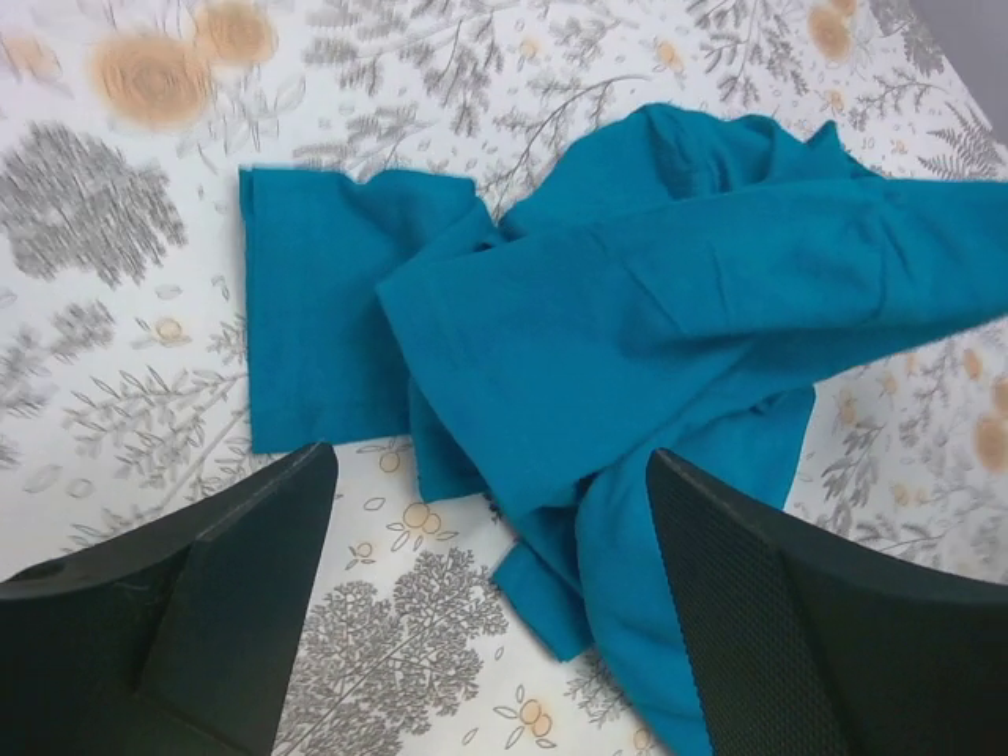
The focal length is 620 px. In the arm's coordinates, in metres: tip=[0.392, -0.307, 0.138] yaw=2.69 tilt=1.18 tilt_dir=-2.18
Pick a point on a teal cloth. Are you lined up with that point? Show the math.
Teal cloth: at (698, 266)
Going straight down, the gripper lands at: (392, 496)
Offset right in the picture ~ 0.098 m
Offset up in the picture ~ 0.084 m
Picture right, in the arm's axes = (cos(yaw), sin(yaw)) = (cos(2.69), sin(2.69)) = (-0.900, 0.436)
Picture up, in the arm's axes = (-sin(yaw), cos(yaw)) = (-0.436, -0.900)
Move = offset right * picture right + offset up * picture up = 0.098 * (-0.900, 0.436) + 0.084 * (-0.436, -0.900) = (-0.125, -0.033) m
Goal = tip + move = (0.392, -0.307) + (-0.125, -0.033) = (0.267, -0.340) m
Distance to move = sqrt((-0.125)**2 + (-0.033)**2) = 0.129 m
Lined up (within 0.02 m)? 0.129 >= 0.02, so no
